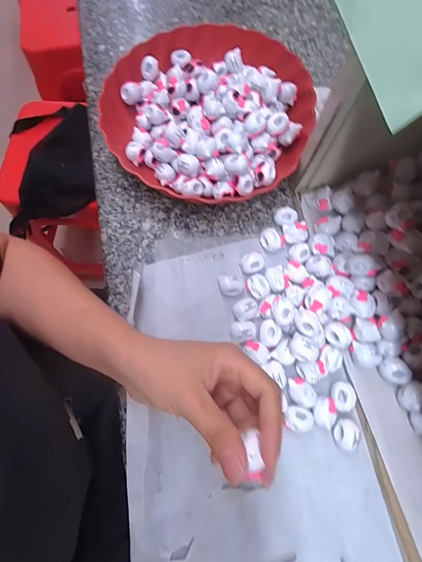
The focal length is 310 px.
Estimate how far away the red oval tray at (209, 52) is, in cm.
37.6
